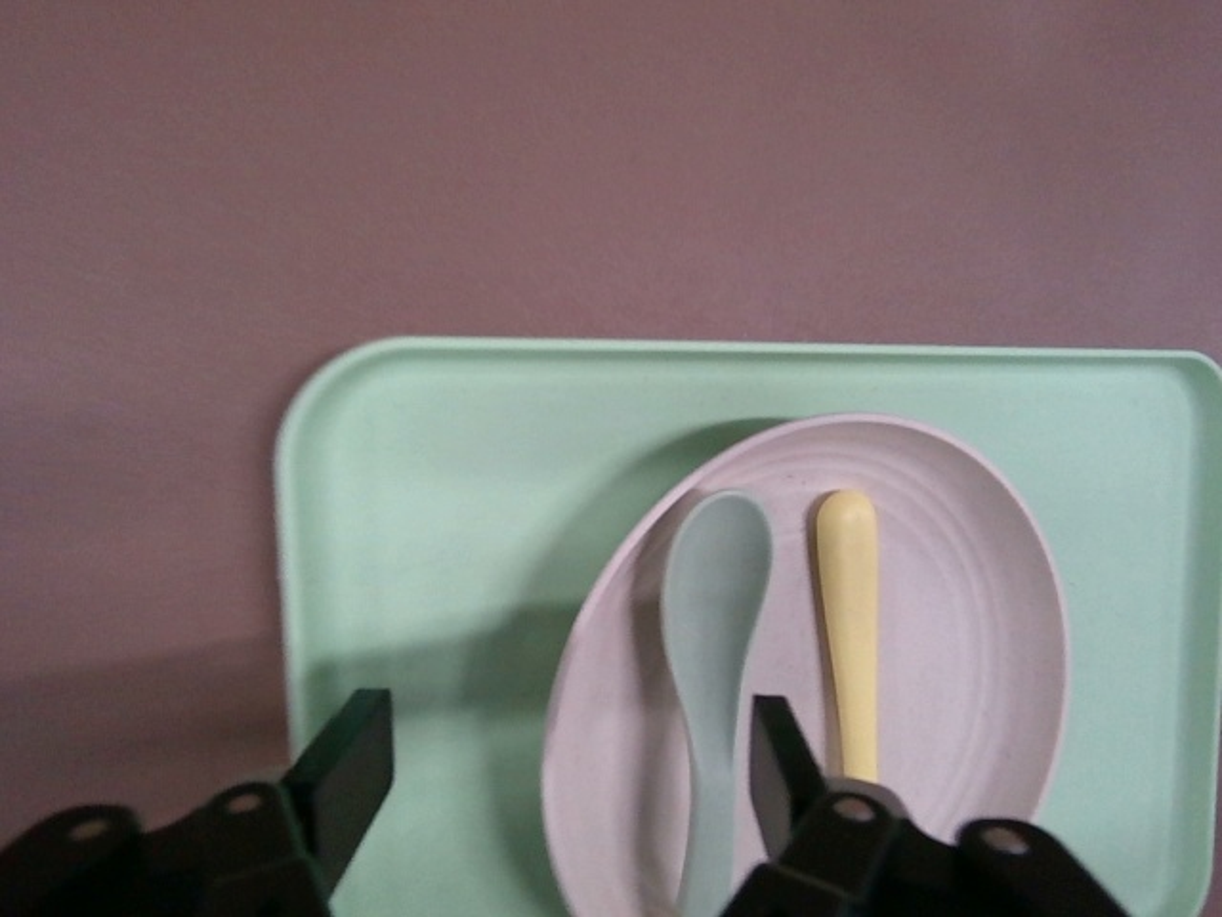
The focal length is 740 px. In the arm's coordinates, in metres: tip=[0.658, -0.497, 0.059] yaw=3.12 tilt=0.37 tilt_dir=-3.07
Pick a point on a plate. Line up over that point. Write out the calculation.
Plate: pixel (955, 614)
Going straight down, the gripper lands at: (511, 668)
Gap right in the image: about 0.160 m
Gap up in the image: about 0.001 m
Image right, in the arm's axes = (cos(yaw), sin(yaw)) = (cos(3.12), sin(3.12)) = (-1.000, 0.022)
Image up, in the arm's axes = (-sin(yaw), cos(yaw)) = (-0.022, -1.000)
Move = gap right * image right + gap up * image up = 0.160 * (-1.000, 0.022) + 0.001 * (-0.022, -1.000) = (-0.160, 0.003) m
New position = tip + move = (0.658, -0.497) + (-0.160, 0.003) = (0.498, -0.494) m
Length of the move = sqrt((-0.160)^2 + 0.003^2) = 0.160 m
Already lined up (within 0.02 m)? 0.160 >= 0.02, so no
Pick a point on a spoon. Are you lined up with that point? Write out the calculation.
Spoon: pixel (709, 629)
Going straight down, the gripper lands at: (511, 668)
Gap right in the image: about 0.053 m
Gap up in the image: about 0.012 m
Image right, in the arm's axes = (cos(yaw), sin(yaw)) = (cos(3.12), sin(3.12)) = (-1.000, 0.022)
Image up, in the arm's axes = (-sin(yaw), cos(yaw)) = (-0.022, -1.000)
Move = gap right * image right + gap up * image up = 0.053 * (-1.000, 0.022) + 0.012 * (-0.022, -1.000) = (-0.053, -0.011) m
New position = tip + move = (0.658, -0.497) + (-0.053, -0.011) = (0.605, -0.508) m
Length of the move = sqrt((-0.053)^2 + (-0.011)^2) = 0.054 m
Lined up (within 0.02 m)? 0.054 >= 0.02, so no
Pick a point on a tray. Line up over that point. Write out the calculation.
Tray: pixel (440, 516)
Going straight down, the gripper lands at: (511, 668)
Gap right in the image: about -0.019 m
Gap up in the image: about 0.047 m
Image right, in the arm's axes = (cos(yaw), sin(yaw)) = (cos(3.12), sin(3.12)) = (-1.000, 0.022)
Image up, in the arm's axes = (-sin(yaw), cos(yaw)) = (-0.022, -1.000)
Move = gap right * image right + gap up * image up = -0.019 * (-1.000, 0.022) + 0.047 * (-0.022, -1.000) = (0.018, -0.047) m
New position = tip + move = (0.658, -0.497) + (0.018, -0.047) = (0.676, -0.544) m
Length of the move = sqrt(0.018^2 + (-0.047)^2) = 0.050 m
Already lined up (within 0.02 m)? 0.050 >= 0.02, so no
